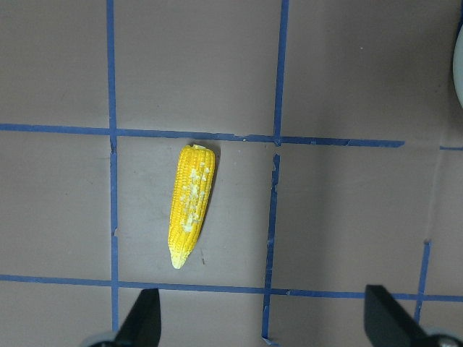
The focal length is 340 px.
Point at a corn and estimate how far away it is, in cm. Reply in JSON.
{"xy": [190, 204], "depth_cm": 45.9}
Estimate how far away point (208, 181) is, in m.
0.462
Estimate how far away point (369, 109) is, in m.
0.474
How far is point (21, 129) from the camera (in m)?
0.485
